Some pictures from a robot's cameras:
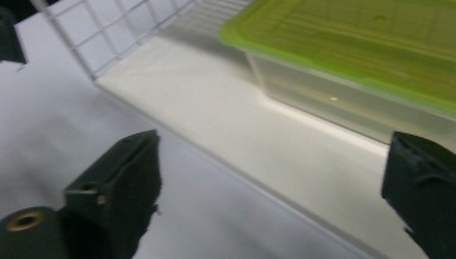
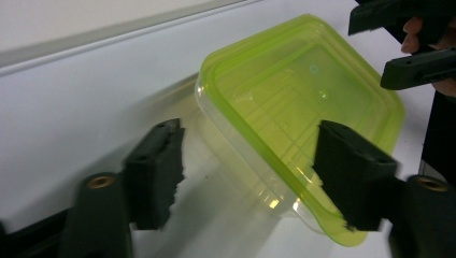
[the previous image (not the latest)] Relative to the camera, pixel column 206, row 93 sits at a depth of 8.8 inches.
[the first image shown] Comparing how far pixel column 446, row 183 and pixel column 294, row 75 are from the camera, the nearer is pixel column 446, row 183.
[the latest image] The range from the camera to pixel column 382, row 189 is 2.7 inches.
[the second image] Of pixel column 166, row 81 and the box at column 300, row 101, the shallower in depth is pixel column 166, row 81.
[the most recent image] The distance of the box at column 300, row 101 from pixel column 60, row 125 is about 6.8 inches.
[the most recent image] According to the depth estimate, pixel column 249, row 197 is 5.8 inches from the camera.
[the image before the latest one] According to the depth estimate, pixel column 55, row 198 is 8.2 inches from the camera.
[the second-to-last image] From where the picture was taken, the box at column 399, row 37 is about 8.2 inches away.
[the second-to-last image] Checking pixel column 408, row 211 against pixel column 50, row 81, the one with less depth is pixel column 408, row 211.
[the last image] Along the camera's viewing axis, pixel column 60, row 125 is 4.8 inches out.
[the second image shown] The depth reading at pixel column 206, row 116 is 6.4 inches.
